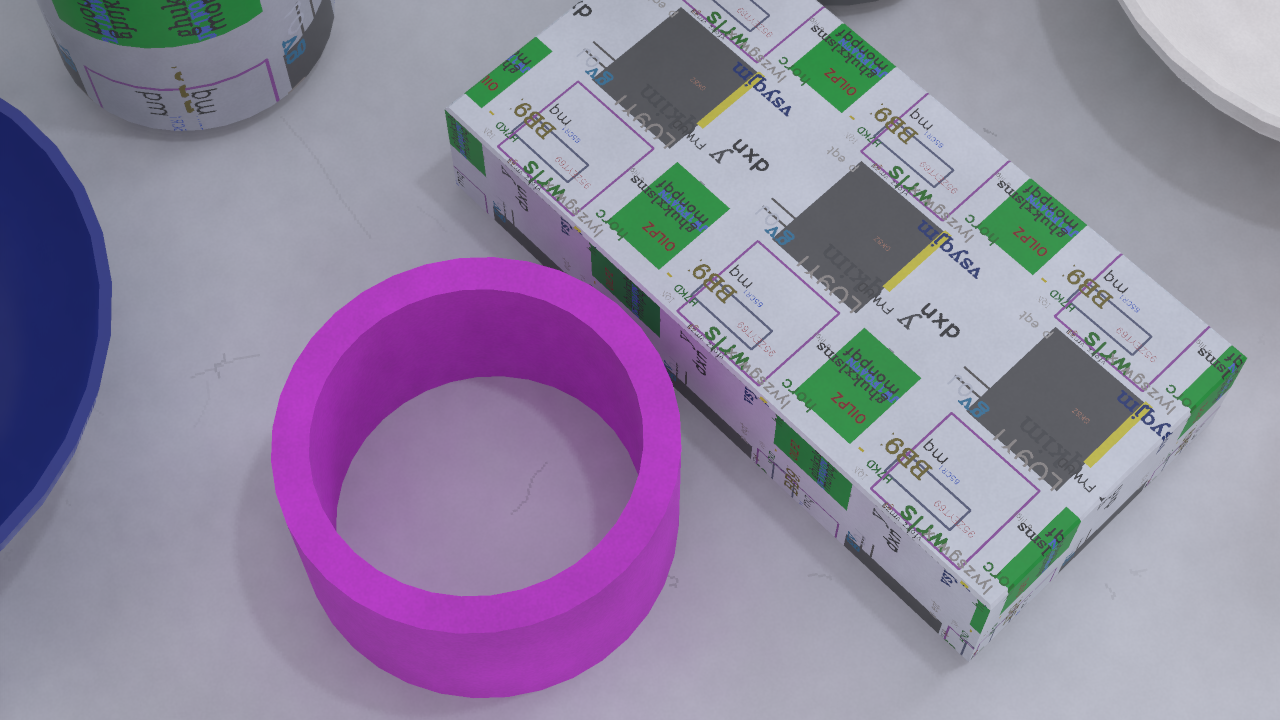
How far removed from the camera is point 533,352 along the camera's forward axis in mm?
543

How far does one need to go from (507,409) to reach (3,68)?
0.569 feet

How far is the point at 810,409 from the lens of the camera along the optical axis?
1.680 ft

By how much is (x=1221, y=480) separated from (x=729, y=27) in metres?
0.167

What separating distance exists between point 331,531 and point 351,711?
2.17 inches

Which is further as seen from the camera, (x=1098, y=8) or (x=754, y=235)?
(x=1098, y=8)

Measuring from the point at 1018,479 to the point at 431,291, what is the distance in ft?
0.469

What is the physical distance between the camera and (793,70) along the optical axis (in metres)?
0.552

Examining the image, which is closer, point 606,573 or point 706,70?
point 606,573

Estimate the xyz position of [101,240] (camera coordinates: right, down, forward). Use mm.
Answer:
(-129, -29, 525)

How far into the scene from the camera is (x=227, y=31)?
21.66 inches

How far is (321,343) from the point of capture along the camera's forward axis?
1.672 feet

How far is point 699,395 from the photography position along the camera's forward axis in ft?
1.790

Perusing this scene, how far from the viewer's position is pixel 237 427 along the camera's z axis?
1.815ft

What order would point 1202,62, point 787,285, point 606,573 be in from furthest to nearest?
point 1202,62
point 787,285
point 606,573

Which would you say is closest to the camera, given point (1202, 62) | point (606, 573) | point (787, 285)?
point (606, 573)

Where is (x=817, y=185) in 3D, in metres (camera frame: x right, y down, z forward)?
(0.043, -0.043, 0.538)

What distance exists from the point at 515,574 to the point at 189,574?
80mm

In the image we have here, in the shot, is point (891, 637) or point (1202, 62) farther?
point (1202, 62)

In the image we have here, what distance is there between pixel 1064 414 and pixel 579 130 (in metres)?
0.137

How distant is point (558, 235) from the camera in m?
0.547

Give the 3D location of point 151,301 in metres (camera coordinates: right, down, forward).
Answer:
(-0.126, -0.015, 0.569)

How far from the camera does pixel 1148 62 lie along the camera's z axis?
0.599 meters
